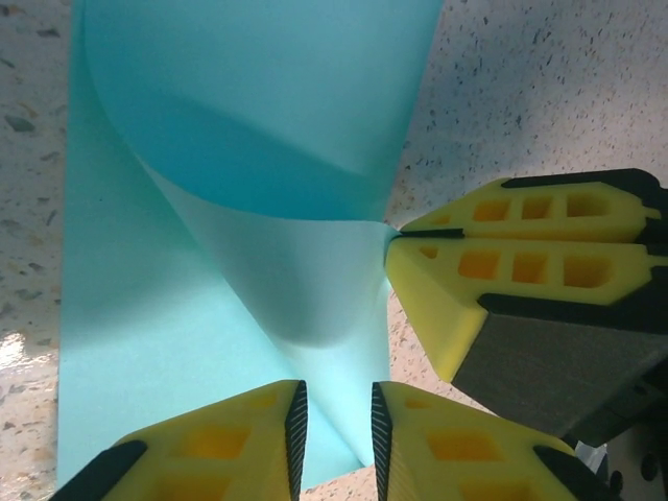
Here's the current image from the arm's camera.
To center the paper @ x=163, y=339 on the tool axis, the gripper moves 4.8 cm left and 0.1 cm up.
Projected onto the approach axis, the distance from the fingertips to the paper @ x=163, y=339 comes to 1.9 cm.
